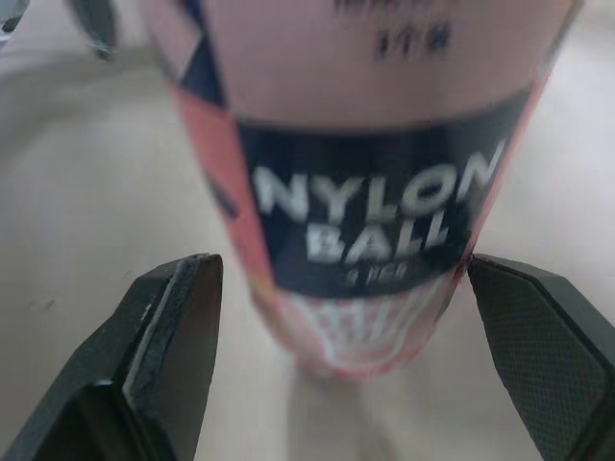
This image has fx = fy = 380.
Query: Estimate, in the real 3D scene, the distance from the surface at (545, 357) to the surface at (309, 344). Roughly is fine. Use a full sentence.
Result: The 3D distance between the surface at (545, 357) and the surface at (309, 344) comes to 2 inches.
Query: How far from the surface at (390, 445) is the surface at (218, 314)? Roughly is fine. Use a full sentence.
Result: Going straight from the surface at (218, 314) to the surface at (390, 445) covers 2 inches.
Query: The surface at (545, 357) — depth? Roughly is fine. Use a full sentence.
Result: Relative to the camera, the surface at (545, 357) sits at a depth of 3 inches.
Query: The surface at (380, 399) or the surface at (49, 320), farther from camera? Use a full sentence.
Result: Of the surface at (380, 399) and the surface at (49, 320), the one farther from the camera is the surface at (49, 320).
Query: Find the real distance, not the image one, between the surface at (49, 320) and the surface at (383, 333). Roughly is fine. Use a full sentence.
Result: The segment joining the surface at (49, 320) and the surface at (383, 333) has a length of 4 inches.
